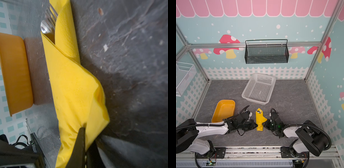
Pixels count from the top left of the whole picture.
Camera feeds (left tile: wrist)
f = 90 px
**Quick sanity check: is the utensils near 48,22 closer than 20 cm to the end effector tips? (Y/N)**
Y

